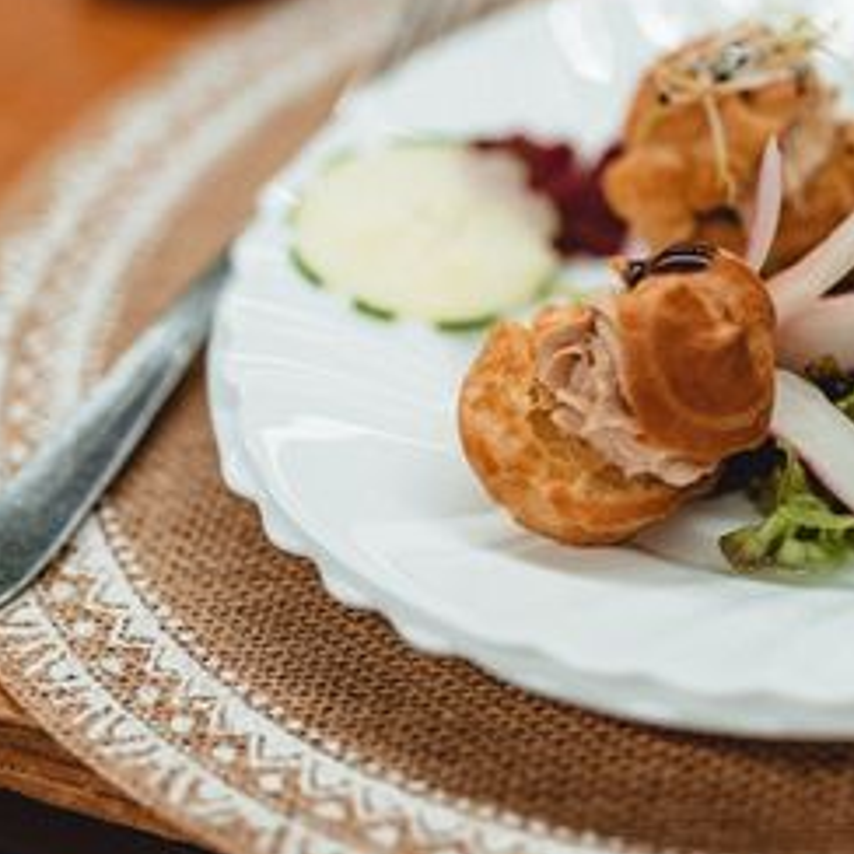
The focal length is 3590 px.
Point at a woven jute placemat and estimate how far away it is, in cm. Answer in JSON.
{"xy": [705, 813], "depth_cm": 62.3}
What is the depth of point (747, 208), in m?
0.71
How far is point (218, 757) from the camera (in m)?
0.64
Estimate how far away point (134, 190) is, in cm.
81.2
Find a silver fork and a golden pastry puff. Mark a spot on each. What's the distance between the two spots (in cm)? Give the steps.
Silver fork: at (131, 390), depth ≈ 72.7 cm
Golden pastry puff: at (621, 397), depth ≈ 64.0 cm
Difference in the image plane ≈ 10.4 cm
Depth difference = 72.7 - 64.0 = 8.7 cm
Total distance = sqrt(difference in the image plane^2 + depth difference^2) = sqrt(10.4^2 + 8.7^2) = 13.6 cm
